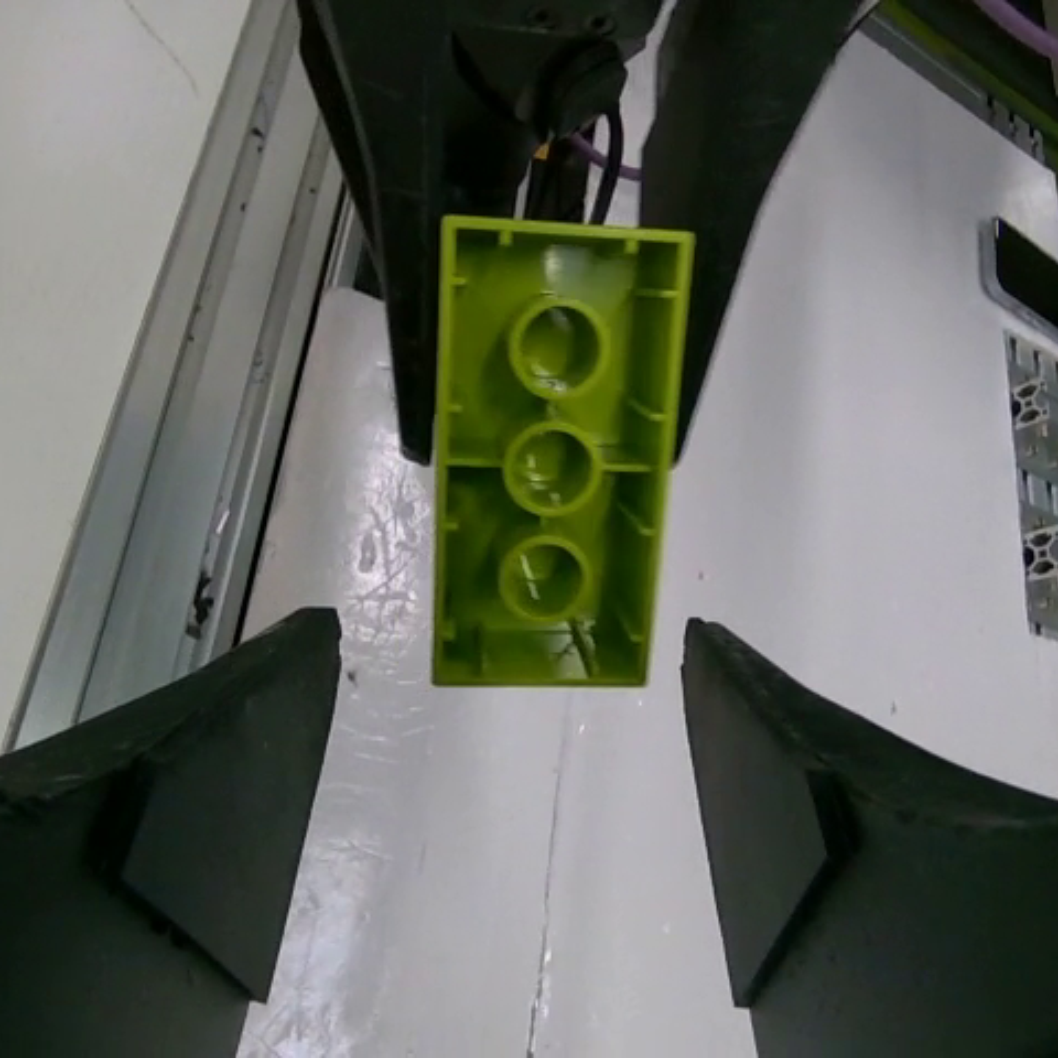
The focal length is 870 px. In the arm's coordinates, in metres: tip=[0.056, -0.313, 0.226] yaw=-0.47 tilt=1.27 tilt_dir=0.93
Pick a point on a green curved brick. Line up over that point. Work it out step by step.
Green curved brick: at (563, 325)
Where the gripper would land: (504, 633)
Gap right in the picture ≈ -0.014 m, ignoring height (the point only appears right of the landing spot because of the viewpoint)
Gap up in the picture ≈ 0.031 m
Picture right, in the arm's axes = (cos(yaw), sin(yaw)) = (cos(-0.47), sin(-0.47)) = (0.892, -0.453)
Picture up, in the arm's axes = (-sin(yaw), cos(yaw)) = (0.453, 0.892)
Move = gap right * picture right + gap up * picture up = -0.014 * (0.892, -0.453) + 0.031 * (0.453, 0.892) = (0.002, 0.034) m
Goal = tip + move = (0.056, -0.313) + (0.002, 0.034) = (0.058, -0.279) m
Length of the move = sqrt(0.002^2 + 0.034^2) = 0.034 m
Already lined up (within 0.02 m)? 0.034 >= 0.02, so no
